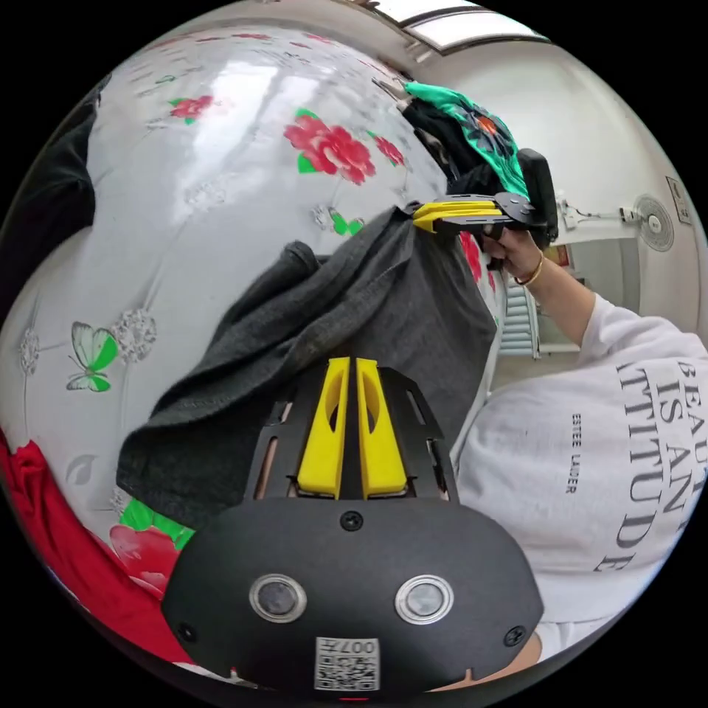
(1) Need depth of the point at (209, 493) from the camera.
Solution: 9.8 cm
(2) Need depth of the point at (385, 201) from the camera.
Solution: 24.5 cm
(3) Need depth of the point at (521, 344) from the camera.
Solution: 192.8 cm
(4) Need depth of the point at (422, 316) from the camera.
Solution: 25.8 cm
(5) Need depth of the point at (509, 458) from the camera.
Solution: 25.7 cm
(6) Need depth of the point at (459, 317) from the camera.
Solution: 32.4 cm
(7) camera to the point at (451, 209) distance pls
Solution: 21.2 cm
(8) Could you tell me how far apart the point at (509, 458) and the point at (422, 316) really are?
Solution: 26.9 cm
